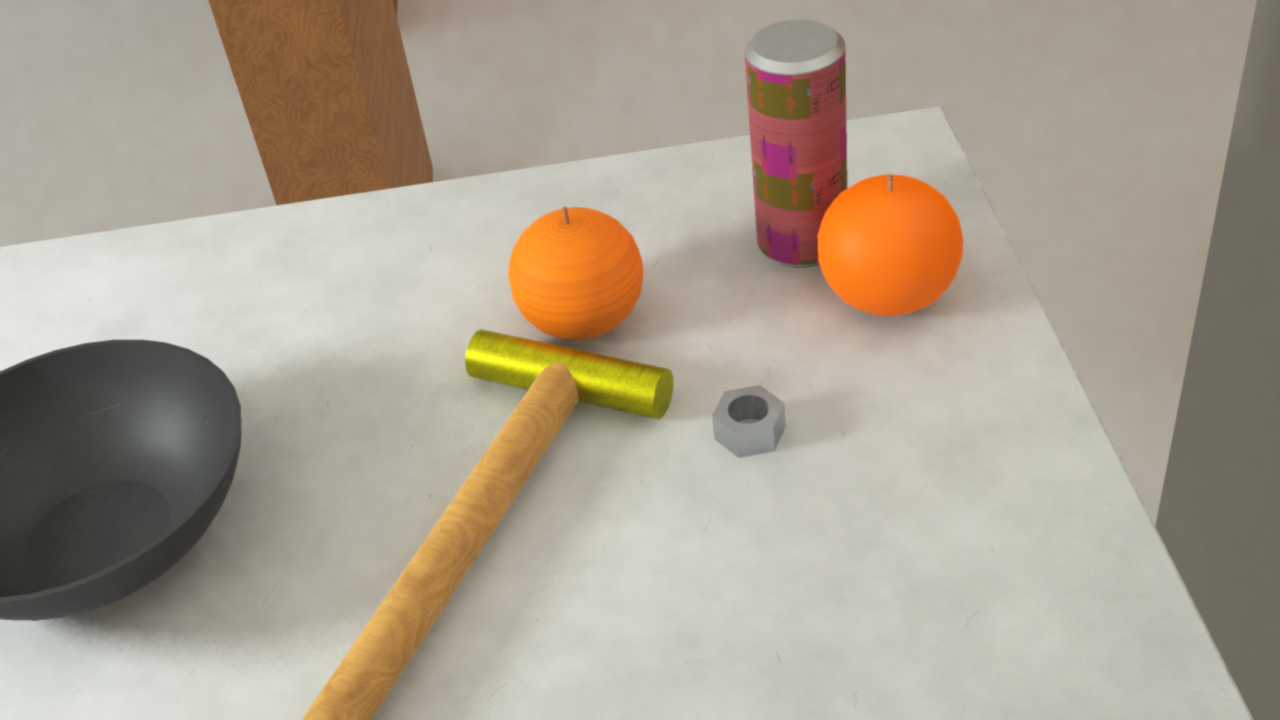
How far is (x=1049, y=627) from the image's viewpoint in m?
0.62

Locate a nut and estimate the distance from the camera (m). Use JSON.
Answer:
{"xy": [746, 409], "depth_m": 0.737}

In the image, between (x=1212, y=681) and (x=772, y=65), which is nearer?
(x=1212, y=681)

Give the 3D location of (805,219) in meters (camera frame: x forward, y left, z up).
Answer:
(0.803, -0.092, 0.078)

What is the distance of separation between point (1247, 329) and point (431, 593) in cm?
65.0

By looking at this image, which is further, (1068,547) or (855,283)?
(855,283)

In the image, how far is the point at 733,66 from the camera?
2759 millimetres

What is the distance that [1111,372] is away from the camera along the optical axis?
2.02 meters

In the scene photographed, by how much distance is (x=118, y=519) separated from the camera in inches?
28.74

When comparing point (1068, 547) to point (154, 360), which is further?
point (154, 360)

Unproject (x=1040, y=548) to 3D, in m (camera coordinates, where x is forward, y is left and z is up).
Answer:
(0.658, -0.183, -0.086)

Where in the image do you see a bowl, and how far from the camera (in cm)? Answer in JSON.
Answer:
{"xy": [108, 470], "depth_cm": 75.6}

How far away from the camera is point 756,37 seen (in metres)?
0.77

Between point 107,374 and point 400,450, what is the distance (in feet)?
0.53

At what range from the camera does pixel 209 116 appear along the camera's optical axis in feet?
9.28

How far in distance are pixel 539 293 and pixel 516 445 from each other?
9.4 cm

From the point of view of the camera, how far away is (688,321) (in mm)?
805

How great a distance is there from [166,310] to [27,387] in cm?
12.6

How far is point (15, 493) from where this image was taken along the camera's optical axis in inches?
29.20
